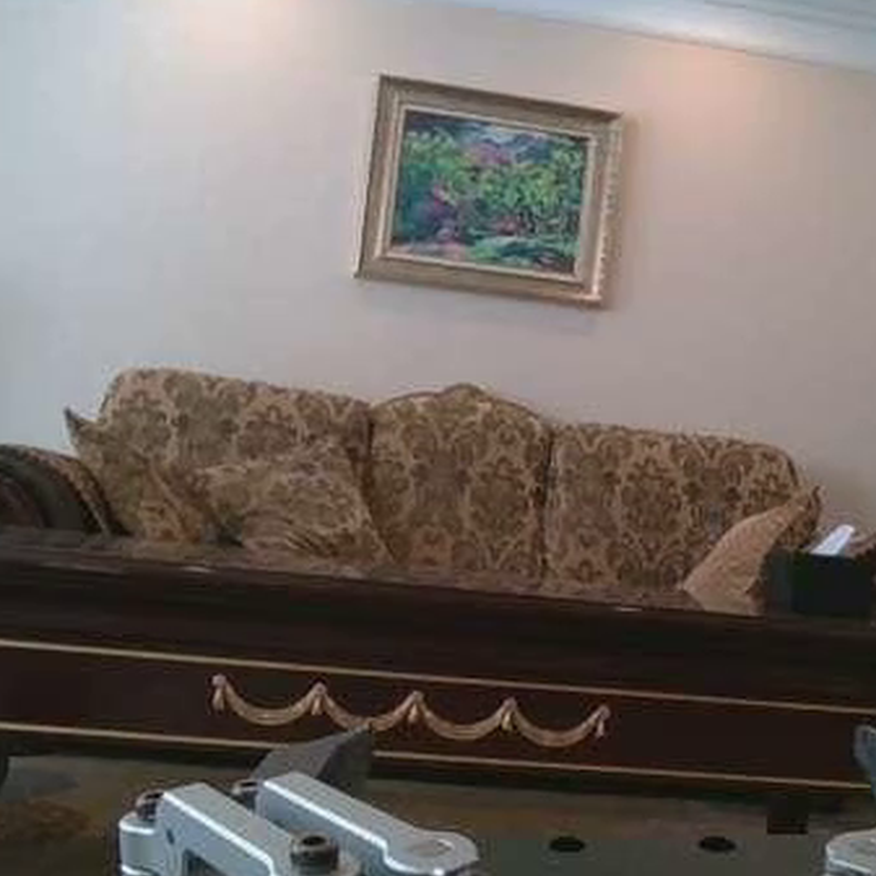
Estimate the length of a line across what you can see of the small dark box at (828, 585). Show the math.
Actual size ~ 15.1 cm
Opposite edges: (766, 580), (872, 589)
Size in pixels = sqrt((872 - 766)**2 + (589 - 580)**2) = 106 px
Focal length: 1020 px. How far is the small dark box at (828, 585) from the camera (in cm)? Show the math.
Distance from the camera = focal length * actual size / size in pixels = 1020 * 15.1 / 106 = 145.3 cm
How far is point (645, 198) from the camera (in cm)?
343.3
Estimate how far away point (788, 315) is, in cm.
349.2
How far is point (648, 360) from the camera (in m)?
3.421
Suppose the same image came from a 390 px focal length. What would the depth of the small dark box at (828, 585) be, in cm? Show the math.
Distance from the camera = focal length * actual size / size in pixels = 390 * 15.1 / 106 = 55.6 cm
